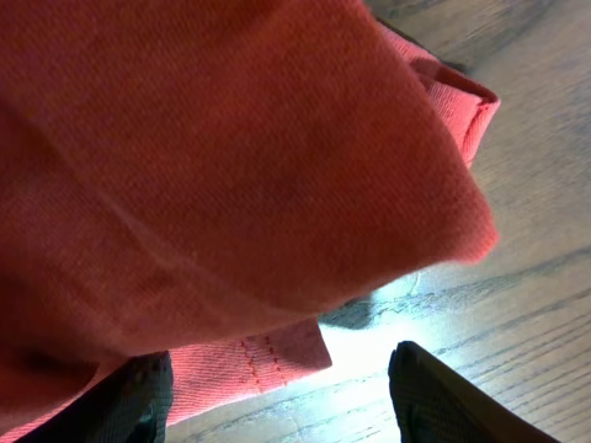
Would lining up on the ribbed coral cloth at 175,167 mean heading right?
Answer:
no
